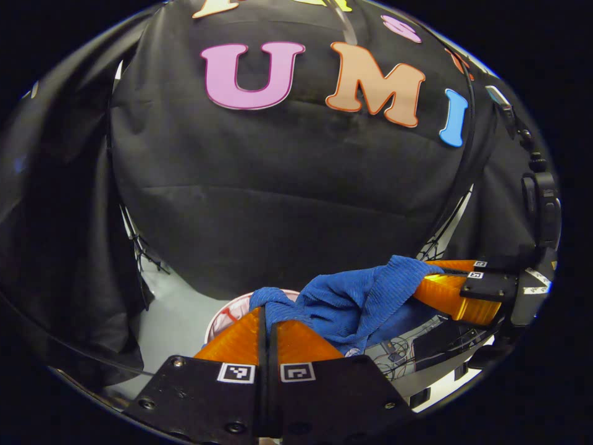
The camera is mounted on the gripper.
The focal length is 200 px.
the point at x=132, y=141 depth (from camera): 0.405 meters
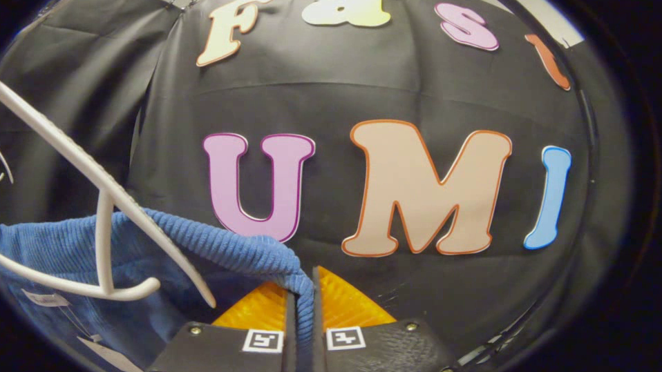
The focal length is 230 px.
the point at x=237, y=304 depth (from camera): 0.086 meters
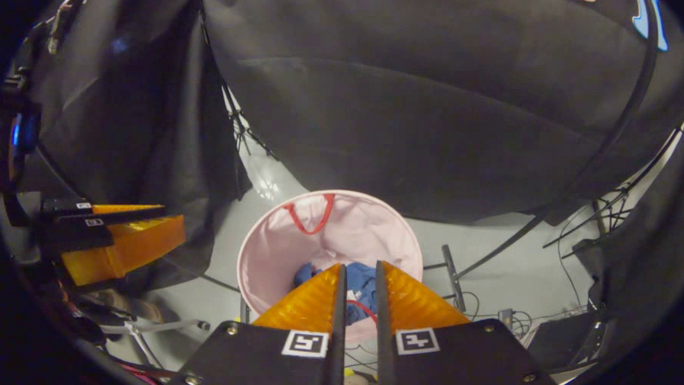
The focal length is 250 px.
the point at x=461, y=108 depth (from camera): 0.482 meters
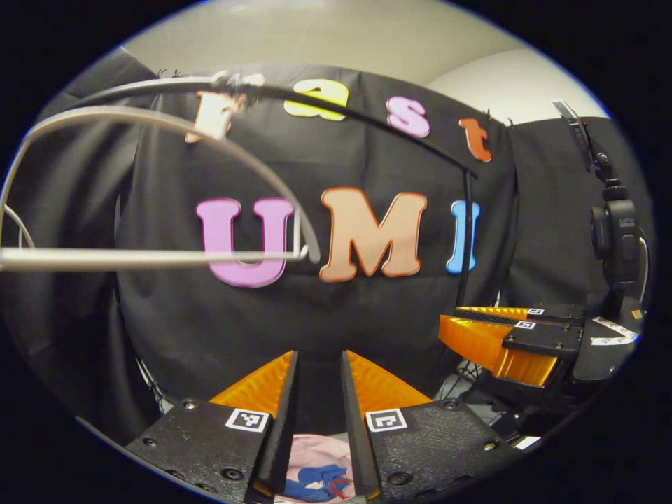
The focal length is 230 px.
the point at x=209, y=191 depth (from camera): 0.545 meters
